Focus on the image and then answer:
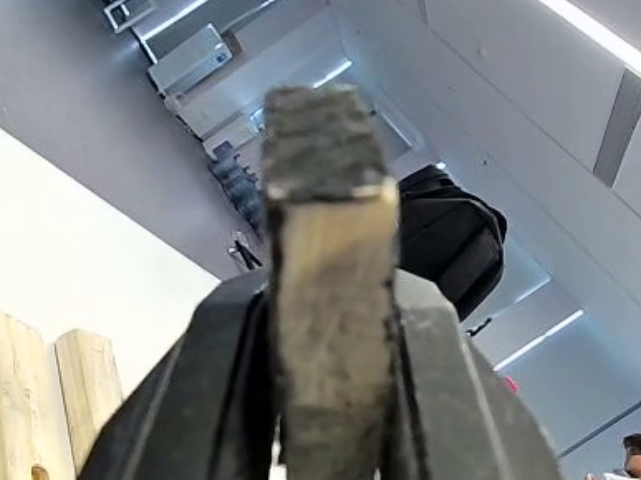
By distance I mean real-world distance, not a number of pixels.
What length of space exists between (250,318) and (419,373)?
0.03 meters

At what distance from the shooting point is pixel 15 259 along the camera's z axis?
37.0 cm

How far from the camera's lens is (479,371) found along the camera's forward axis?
0.210ft

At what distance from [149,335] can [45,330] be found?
136 mm

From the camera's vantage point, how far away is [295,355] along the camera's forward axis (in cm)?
6.2

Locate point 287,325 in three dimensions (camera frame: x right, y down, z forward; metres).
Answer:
(-0.004, 0.010, 0.061)

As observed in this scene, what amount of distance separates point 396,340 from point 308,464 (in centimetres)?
2.2

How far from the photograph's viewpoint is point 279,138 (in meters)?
0.07

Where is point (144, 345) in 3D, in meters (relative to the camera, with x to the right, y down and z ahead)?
(-0.160, 0.096, 0.462)

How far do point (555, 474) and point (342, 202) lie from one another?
0.04 m

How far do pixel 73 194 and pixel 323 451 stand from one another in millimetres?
526

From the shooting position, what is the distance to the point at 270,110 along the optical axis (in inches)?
2.77

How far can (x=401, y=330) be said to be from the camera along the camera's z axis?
0.07m

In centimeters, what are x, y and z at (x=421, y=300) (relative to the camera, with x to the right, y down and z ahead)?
(1.5, 0.9, 7.6)

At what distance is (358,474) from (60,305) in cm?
37.2

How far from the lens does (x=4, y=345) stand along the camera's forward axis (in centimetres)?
27.7

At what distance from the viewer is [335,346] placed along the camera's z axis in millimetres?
62

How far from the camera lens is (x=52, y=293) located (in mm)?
382
